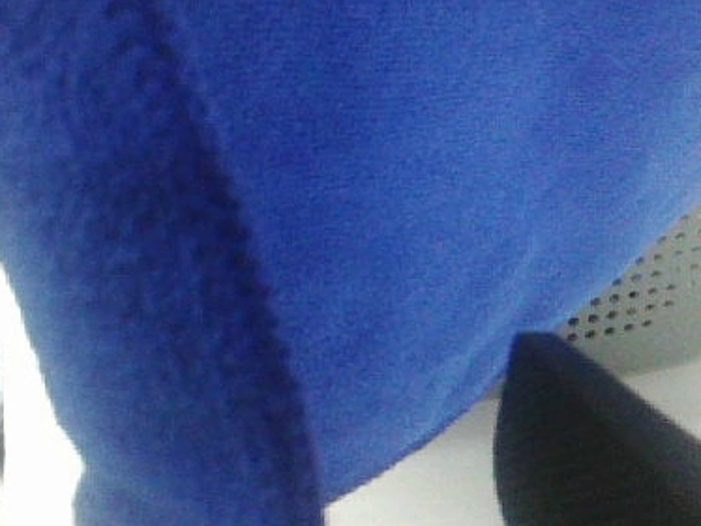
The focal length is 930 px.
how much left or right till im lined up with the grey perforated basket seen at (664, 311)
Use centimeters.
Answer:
Right 20.3 centimeters
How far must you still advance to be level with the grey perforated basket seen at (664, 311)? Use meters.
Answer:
0.288 meters
